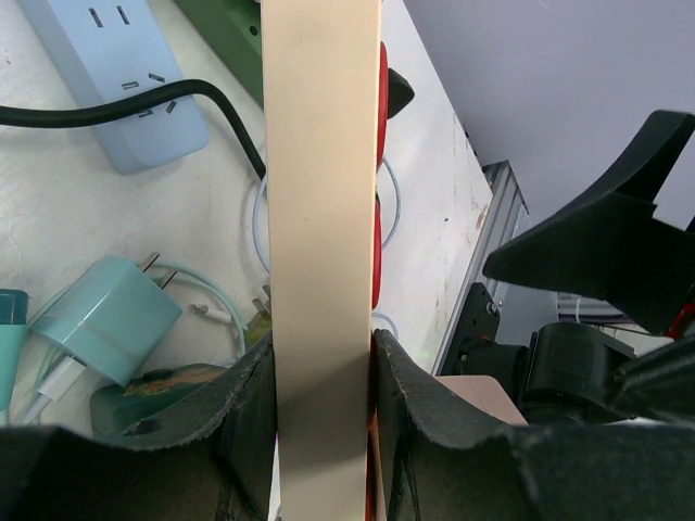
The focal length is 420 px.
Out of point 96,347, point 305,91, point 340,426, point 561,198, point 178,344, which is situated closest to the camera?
point 305,91

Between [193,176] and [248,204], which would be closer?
[193,176]

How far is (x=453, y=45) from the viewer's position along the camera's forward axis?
0.492m

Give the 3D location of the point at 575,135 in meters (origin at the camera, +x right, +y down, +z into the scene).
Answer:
(0.274, -0.160, 0.521)

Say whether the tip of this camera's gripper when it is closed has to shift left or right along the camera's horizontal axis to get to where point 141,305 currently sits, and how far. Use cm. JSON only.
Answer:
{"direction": "left", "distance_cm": 8.6}

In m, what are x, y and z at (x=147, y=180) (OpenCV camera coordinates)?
(-0.108, -0.043, 0.219)

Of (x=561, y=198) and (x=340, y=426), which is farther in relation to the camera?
(x=561, y=198)

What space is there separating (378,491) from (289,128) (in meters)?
0.114

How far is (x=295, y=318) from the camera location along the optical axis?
0.116m

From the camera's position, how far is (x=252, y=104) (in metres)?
0.273

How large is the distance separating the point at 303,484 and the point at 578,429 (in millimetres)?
120

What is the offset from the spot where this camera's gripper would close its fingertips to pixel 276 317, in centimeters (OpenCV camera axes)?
(-1.3, -1.0, -3.3)

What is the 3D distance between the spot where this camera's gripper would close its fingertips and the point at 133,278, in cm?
9.7

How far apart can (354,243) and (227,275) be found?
0.161 metres

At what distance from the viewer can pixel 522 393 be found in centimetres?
36.9

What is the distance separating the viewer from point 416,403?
8.4cm

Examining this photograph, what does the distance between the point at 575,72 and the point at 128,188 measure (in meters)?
0.474

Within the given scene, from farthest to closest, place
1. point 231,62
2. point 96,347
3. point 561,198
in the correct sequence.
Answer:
point 561,198
point 231,62
point 96,347

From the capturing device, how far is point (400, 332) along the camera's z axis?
0.382 metres

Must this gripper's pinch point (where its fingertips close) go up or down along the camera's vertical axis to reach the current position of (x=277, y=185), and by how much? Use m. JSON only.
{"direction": "up", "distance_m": 0.044}

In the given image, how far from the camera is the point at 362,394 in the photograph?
12.4cm

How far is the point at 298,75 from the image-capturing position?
9.7 cm

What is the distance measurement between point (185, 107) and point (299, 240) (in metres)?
0.141

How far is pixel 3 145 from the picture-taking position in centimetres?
17.5

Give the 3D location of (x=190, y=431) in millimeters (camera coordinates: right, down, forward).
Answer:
(-27, 27, 69)

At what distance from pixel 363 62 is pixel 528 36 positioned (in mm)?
453
